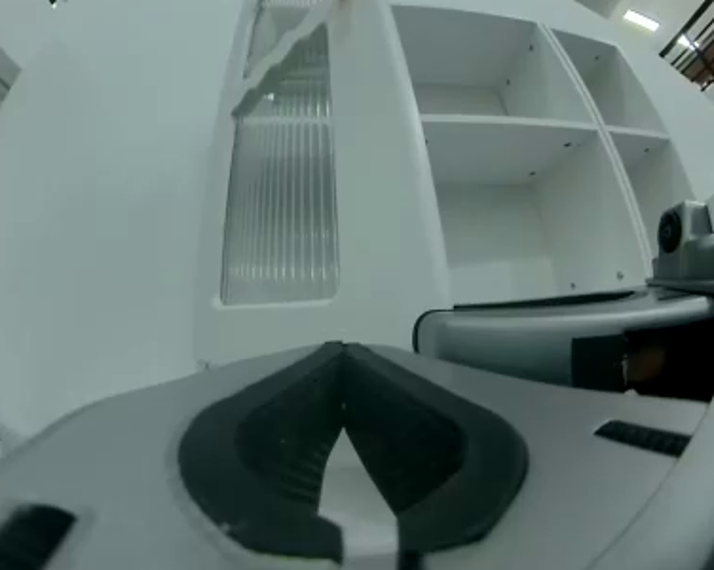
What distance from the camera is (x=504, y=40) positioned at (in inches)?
19.41

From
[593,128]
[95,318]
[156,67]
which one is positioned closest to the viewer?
[593,128]

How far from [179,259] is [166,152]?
29.0cm

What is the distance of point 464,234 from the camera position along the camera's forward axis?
61.2cm

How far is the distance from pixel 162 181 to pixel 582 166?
3.103 ft

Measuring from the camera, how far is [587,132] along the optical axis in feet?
1.355

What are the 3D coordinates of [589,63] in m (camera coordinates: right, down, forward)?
(0.680, -0.563, 0.524)

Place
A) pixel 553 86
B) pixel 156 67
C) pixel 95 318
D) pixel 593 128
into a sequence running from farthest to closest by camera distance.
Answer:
1. pixel 156 67
2. pixel 95 318
3. pixel 553 86
4. pixel 593 128

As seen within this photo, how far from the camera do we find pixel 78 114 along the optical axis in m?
0.575

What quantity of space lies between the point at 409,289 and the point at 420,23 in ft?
2.116

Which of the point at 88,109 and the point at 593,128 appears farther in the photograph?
the point at 88,109

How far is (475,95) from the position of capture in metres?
0.661

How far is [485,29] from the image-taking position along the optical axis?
1.520 ft

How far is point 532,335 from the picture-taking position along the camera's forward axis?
87 millimetres

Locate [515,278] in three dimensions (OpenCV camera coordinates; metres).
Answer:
(0.352, -0.002, 0.610)

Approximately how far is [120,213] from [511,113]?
41.81 inches

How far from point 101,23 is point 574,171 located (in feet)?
5.858

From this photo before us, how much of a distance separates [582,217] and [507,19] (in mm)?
477

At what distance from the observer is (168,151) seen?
58.5cm

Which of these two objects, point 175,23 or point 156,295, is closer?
point 156,295

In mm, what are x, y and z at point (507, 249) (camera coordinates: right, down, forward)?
(342, -66, 616)

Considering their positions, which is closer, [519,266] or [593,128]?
[593,128]

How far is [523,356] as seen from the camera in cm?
9.0
